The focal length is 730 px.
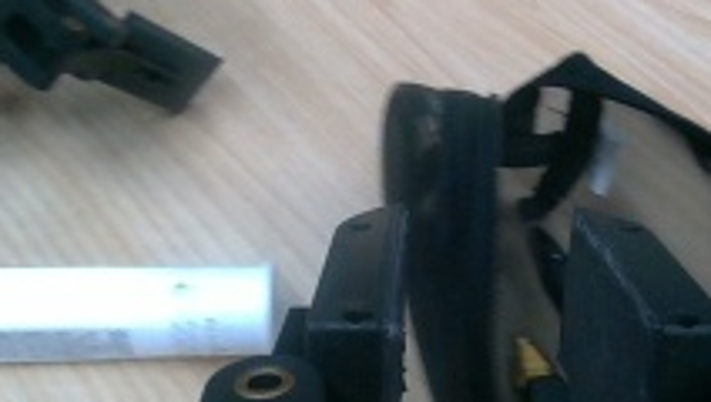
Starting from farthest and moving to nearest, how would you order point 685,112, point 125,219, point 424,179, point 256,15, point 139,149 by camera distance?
point 256,15, point 685,112, point 139,149, point 125,219, point 424,179

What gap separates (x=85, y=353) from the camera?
7.61 inches

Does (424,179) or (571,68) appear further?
(571,68)

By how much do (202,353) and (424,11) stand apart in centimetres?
18.6

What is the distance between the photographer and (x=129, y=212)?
0.771 feet

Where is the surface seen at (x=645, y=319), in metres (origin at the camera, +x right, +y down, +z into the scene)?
(0.031, 0.013, 0.074)

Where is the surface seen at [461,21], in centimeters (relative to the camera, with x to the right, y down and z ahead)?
(4.5, -7.6, 31.2)

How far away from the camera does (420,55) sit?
29.5cm

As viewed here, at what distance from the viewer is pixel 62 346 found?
0.19m

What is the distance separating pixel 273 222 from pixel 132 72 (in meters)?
0.06

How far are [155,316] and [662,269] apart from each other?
0.447 ft

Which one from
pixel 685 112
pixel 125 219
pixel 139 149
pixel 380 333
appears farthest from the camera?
pixel 685 112

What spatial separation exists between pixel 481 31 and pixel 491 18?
0.01 metres

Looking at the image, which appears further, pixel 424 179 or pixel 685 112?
pixel 685 112

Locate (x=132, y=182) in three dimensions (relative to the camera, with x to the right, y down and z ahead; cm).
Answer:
(-7.2, -0.6, 24.3)

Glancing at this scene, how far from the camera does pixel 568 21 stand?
0.32 metres

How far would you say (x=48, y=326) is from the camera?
0.612 ft

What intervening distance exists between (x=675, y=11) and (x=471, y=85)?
118mm

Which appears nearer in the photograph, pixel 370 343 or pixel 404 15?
pixel 370 343

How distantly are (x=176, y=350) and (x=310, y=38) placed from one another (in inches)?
5.96

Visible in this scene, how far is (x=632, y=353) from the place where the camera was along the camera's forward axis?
7.7 cm

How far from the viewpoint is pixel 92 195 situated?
0.24 m

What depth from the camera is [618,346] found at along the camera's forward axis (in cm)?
8.1
